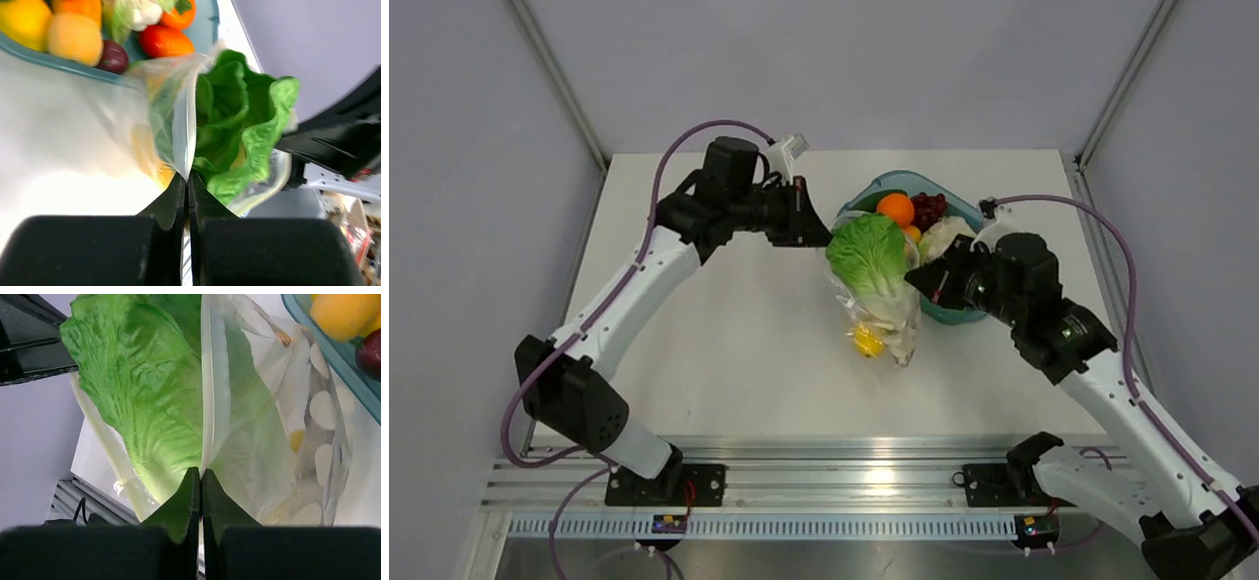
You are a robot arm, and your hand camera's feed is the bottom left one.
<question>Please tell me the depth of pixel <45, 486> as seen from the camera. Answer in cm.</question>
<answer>81.1 centimeters</answer>
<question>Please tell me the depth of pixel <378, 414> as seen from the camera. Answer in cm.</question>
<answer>25.8 centimeters</answer>
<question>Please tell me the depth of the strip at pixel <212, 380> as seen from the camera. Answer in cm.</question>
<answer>13.6 centimeters</answer>
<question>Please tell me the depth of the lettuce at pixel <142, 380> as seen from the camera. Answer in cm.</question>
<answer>15.0 centimeters</answer>
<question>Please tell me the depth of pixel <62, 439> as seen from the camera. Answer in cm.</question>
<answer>81.7 centimeters</answer>
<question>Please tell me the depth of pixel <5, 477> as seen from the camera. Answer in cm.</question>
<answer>73.6 centimeters</answer>
